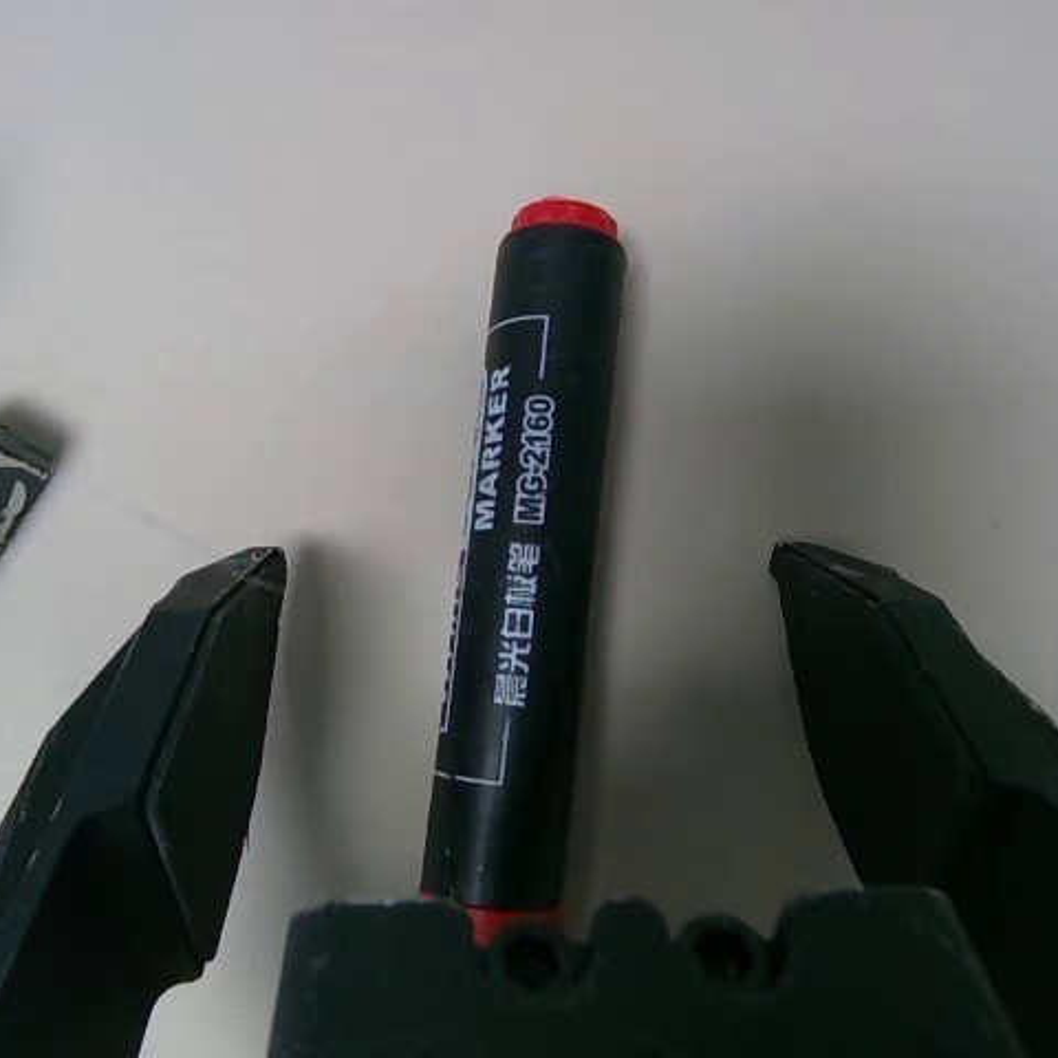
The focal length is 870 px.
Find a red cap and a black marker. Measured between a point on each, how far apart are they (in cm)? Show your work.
Red cap: pixel (552, 210), depth ≈ 11.9 cm
Black marker: pixel (503, 783), depth ≈ 10.5 cm
Gap across the image ≈ 7.5 cm
Depth gap = 11.9 − 10.5 = 1.4 cm
Distance = √(gap across the image² + depth gap²) = √(7.5² + 1.4²) = 7.6 cm
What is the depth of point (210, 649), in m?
0.092
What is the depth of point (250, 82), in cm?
14.4
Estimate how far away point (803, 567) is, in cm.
11.1
